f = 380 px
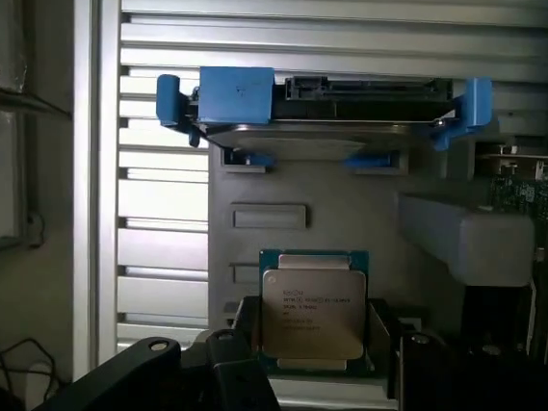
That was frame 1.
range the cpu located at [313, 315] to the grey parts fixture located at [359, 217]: 16 centimetres
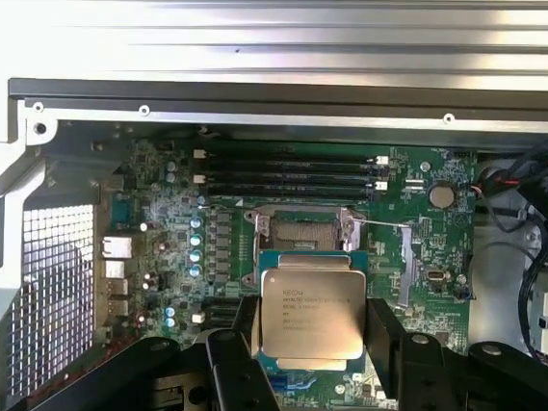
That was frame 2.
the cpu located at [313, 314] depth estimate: 14 centimetres
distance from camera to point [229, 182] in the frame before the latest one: 29 centimetres
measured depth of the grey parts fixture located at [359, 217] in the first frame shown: 29 centimetres
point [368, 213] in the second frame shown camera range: 33 centimetres
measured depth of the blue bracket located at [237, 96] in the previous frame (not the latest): 13 centimetres
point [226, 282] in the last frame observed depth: 33 centimetres
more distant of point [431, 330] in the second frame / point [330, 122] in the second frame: point [431, 330] in the second frame
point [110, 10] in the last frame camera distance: 17 centimetres
